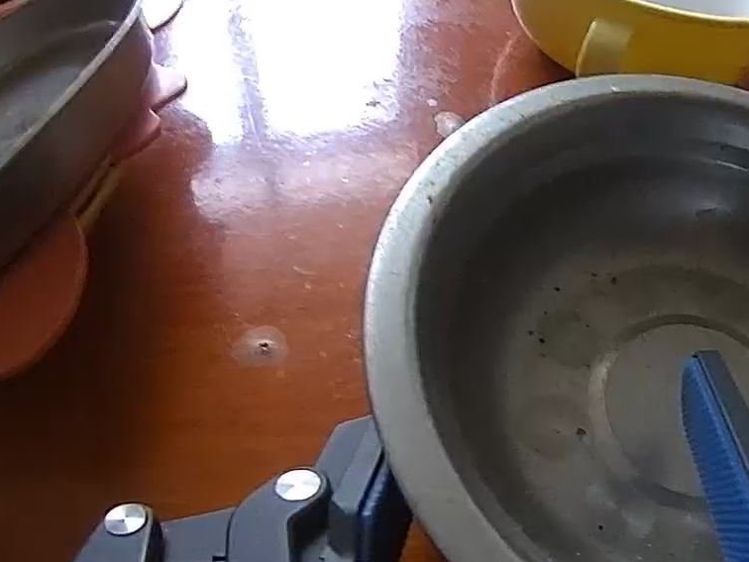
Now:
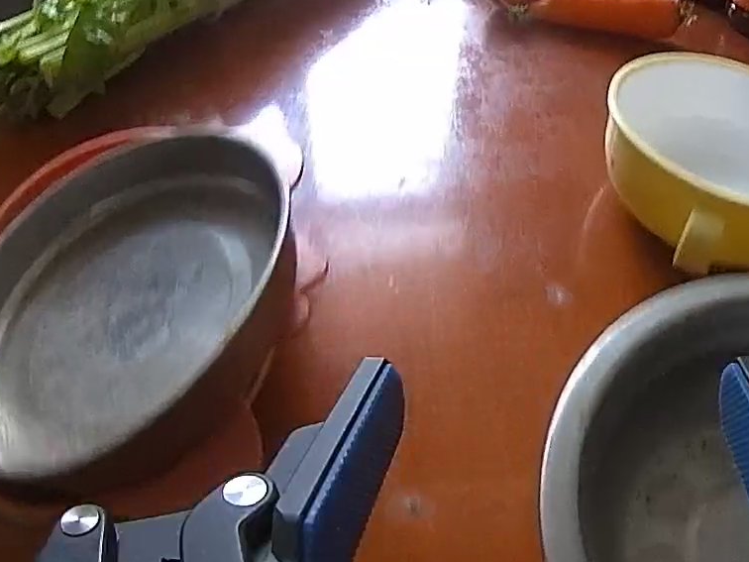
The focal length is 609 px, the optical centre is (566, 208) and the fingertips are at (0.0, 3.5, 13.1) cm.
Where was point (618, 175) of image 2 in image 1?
[519, 1]
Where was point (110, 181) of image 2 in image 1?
out of view
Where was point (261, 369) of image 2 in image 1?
[96, 185]
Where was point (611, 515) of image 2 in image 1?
[487, 353]
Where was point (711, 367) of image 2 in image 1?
[614, 181]
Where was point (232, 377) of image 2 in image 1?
[50, 177]
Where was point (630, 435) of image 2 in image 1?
[510, 254]
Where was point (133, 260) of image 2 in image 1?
[7, 112]
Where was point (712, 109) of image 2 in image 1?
out of view
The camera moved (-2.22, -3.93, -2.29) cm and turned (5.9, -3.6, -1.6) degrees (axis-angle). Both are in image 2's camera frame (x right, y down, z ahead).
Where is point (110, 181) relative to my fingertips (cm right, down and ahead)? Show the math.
In image 1: out of view, so can't triangulate
Depth by eye ~ 18.1 cm
Right of the camera ~ -17.1 cm
Down from the camera ~ -1.0 cm
From the fingertips = (right, down, depth) - fingertips = (-17.1, -1.0, 18.1) - (0.0, 3.5, 13.1) = (-17.1, -4.5, 5.0) cm
Between the fingers? no
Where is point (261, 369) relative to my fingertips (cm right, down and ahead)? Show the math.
In image 1: (96, 185)
Lens distortion: too large to triangulate
Depth by eye ~ 13.9 cm
Right of the camera ~ -7.9 cm
Down from the camera ~ 4.1 cm
From the fingertips = (right, down, depth) - fingertips = (-7.9, 4.1, 13.9) - (0.0, 3.5, 13.1) = (-7.9, 0.6, 0.8) cm
Between the fingers? no
